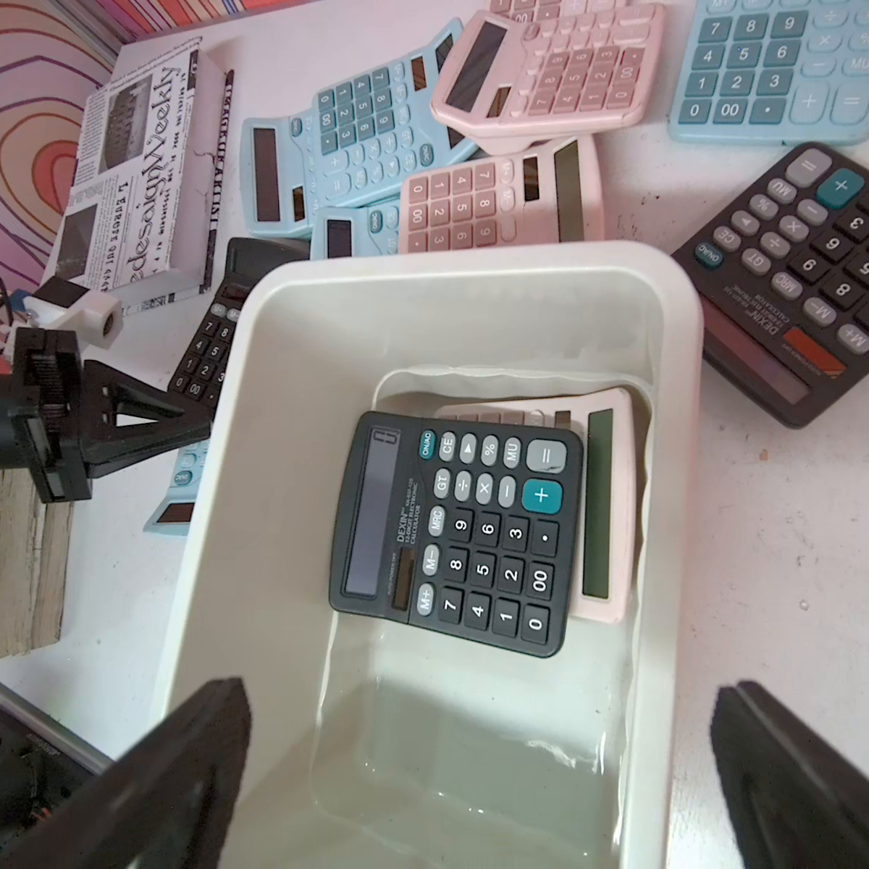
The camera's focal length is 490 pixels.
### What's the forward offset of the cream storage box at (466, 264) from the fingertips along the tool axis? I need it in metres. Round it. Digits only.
0.15

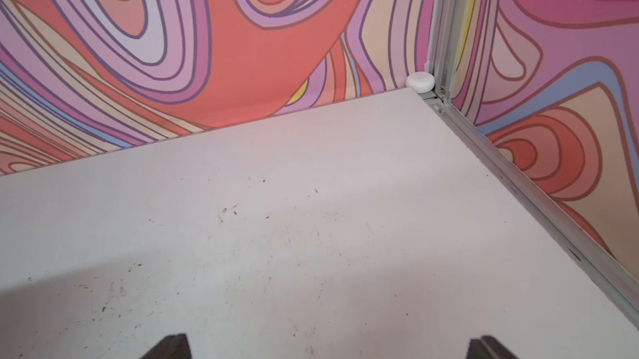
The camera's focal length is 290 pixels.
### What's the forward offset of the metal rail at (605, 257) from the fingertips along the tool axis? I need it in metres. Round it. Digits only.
0.16

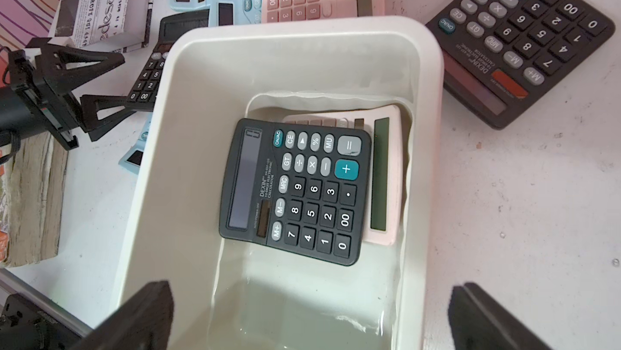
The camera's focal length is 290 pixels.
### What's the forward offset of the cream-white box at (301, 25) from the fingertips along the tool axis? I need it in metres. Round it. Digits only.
0.15

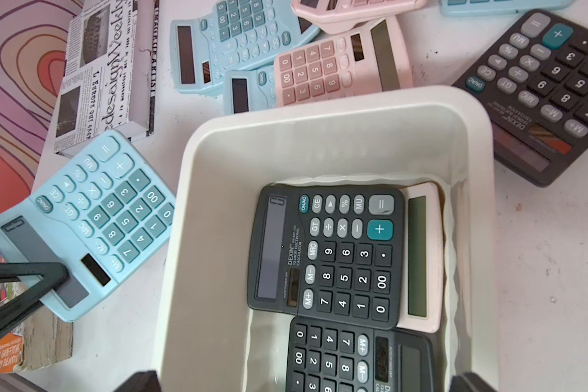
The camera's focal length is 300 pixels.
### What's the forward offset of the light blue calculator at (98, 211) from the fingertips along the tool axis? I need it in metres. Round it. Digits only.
0.20

